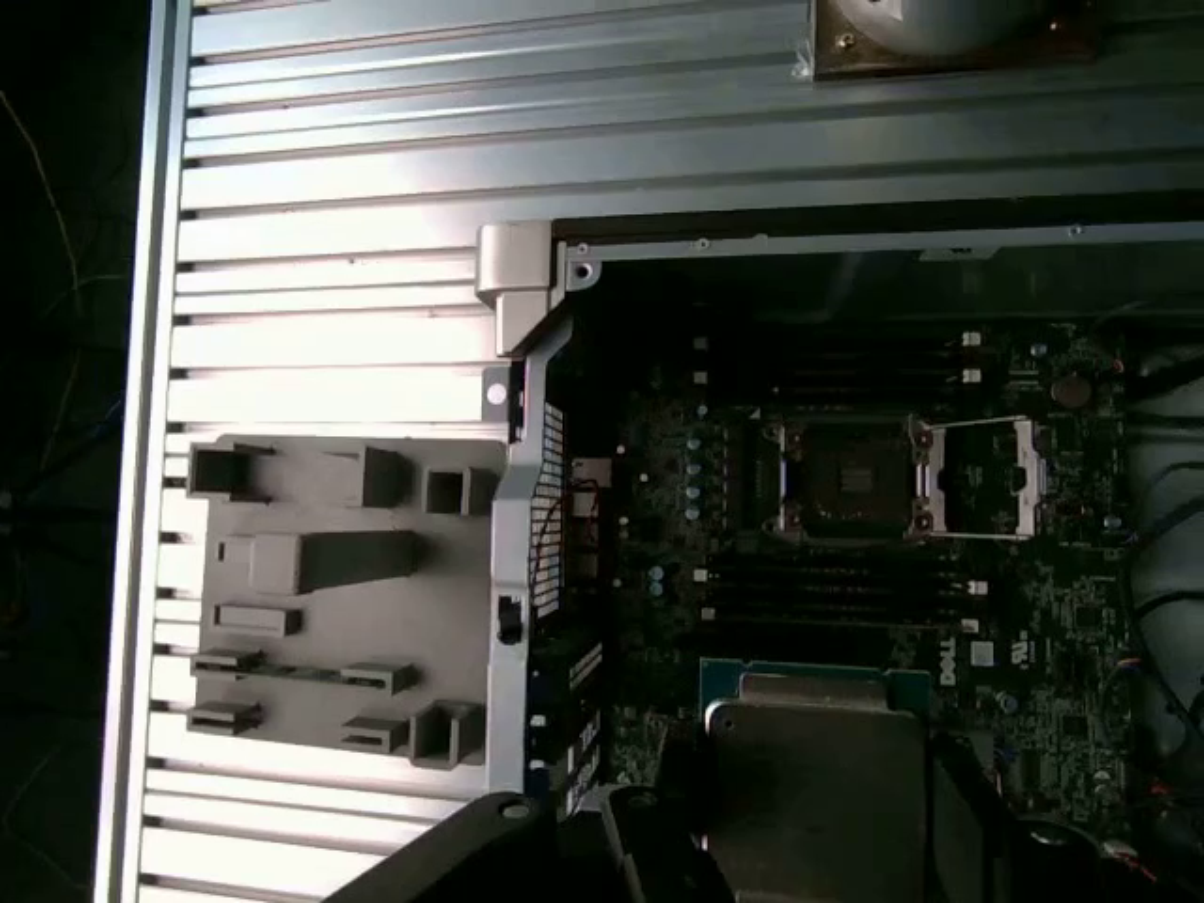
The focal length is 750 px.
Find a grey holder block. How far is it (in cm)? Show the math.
Position in the image: (228, 719)
Endpoints: (187, 718), (262, 718)
Size in pixels = 262 - 187 = 75 px
Physical size ≈ 4.1 cm
Distance = focal length * physical size / size in pixels = 750 * 4.1 / 75 = 41.0 cm
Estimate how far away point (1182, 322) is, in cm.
36.8
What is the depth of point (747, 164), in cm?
42.7
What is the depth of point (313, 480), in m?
0.437
